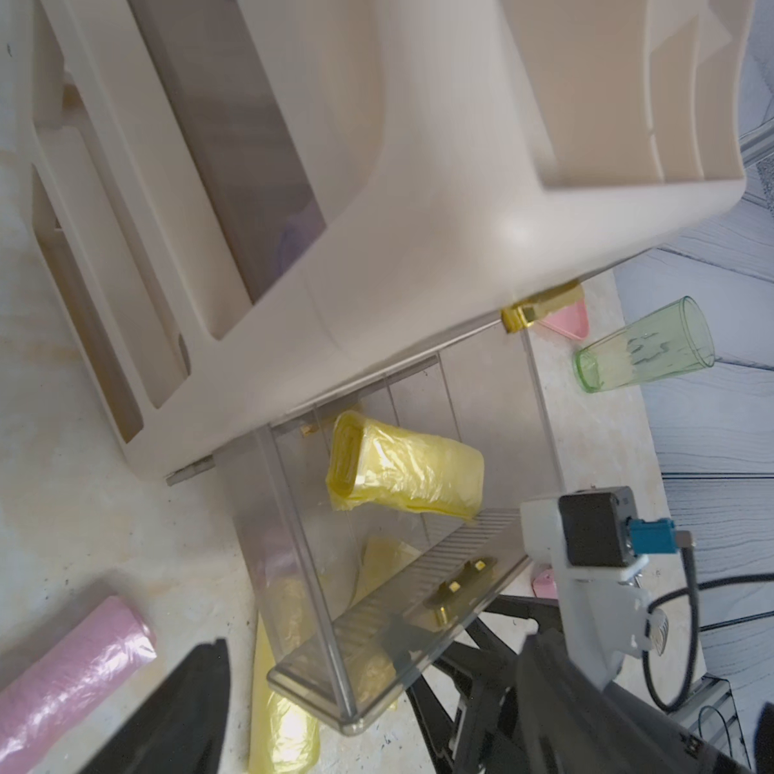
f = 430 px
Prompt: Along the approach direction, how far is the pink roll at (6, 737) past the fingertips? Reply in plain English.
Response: Along the gripper's pointing direction, the pink roll at (6, 737) lies ahead of the fingertips by 3.9 cm.

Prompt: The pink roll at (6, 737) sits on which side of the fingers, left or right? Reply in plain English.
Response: The side of the gripper that the pink roll at (6, 737) is on is the left.

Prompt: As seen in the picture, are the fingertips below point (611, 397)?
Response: Yes.

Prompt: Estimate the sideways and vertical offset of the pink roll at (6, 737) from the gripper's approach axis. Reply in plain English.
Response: The sideways and vertical offset from the gripper's axis to the pink roll at (6, 737) is 14.7 cm to the left and 10.4 cm down.

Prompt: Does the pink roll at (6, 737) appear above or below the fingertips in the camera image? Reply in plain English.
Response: In the camera image, the pink roll at (6, 737) is below the fingertips.

